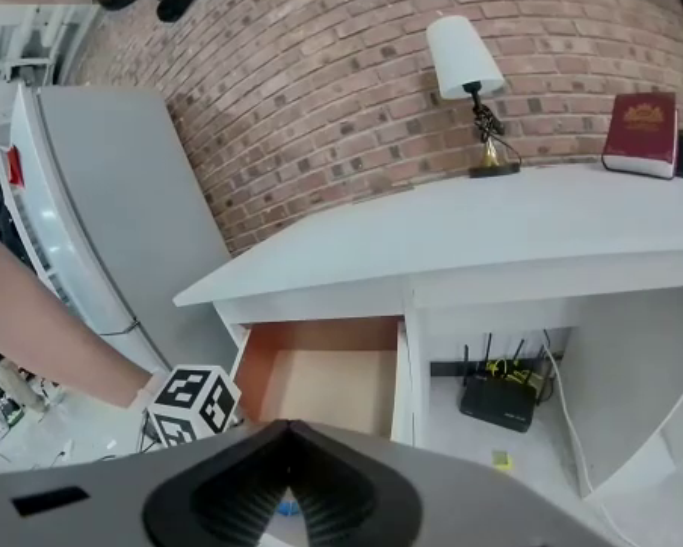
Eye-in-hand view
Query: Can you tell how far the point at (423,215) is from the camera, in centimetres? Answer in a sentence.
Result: Measured from the camera, the point at (423,215) is 32.4 cm away.
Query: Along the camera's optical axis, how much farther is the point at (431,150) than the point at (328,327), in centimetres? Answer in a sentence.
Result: Measured from the camera, the point at (431,150) sits behind the point at (328,327) by 25.5 cm.
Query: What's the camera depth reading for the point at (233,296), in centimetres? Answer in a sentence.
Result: The point at (233,296) lies at roughly 25.1 cm from the camera.
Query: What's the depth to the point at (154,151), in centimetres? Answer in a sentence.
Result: Along the camera's viewing axis, the point at (154,151) is 61.3 cm out.
